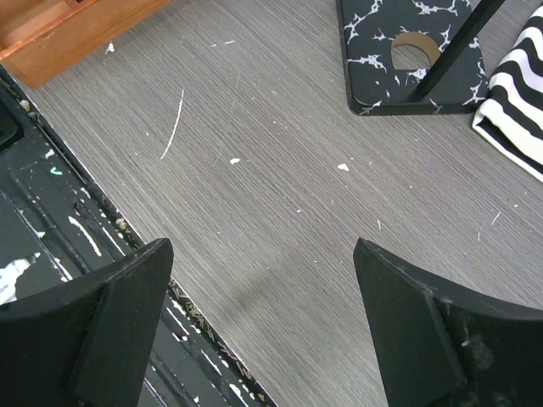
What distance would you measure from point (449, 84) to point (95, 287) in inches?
14.15

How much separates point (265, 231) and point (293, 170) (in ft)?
0.22

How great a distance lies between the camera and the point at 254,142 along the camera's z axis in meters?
0.33

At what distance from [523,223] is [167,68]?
388 millimetres

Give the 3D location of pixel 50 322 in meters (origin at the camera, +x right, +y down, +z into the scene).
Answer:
(-0.044, 0.024, 0.067)

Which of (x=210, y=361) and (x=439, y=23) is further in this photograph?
(x=439, y=23)

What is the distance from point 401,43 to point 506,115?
0.415ft

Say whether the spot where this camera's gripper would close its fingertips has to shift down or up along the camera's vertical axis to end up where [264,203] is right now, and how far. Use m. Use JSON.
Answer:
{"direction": "up", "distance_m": 0.022}

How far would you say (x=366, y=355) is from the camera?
0.28 meters

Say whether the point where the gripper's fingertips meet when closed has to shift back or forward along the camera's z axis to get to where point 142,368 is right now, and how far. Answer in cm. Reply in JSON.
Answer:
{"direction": "back", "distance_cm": 3.2}

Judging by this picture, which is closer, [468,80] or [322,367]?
[322,367]

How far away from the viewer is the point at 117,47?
35.7cm

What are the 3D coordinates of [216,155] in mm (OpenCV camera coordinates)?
(-49, -51, 328)

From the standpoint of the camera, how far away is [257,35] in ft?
1.19

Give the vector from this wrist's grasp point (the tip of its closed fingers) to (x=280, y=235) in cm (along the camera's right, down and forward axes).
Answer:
(1.5, 0.8, 16.0)

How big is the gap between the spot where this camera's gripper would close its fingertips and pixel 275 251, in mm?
158

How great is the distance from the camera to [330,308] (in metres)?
0.29

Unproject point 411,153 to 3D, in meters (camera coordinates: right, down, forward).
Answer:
(0.143, -0.053, 0.330)

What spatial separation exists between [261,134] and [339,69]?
0.367ft

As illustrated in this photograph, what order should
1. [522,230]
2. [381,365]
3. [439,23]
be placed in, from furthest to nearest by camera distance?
1. [439,23]
2. [522,230]
3. [381,365]

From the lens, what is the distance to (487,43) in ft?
1.19

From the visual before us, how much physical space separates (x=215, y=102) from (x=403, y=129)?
19.4cm

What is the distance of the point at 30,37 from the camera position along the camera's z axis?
0.996ft

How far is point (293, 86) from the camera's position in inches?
13.67

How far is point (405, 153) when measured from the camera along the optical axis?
0.33 m

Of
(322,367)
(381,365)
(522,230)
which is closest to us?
(381,365)
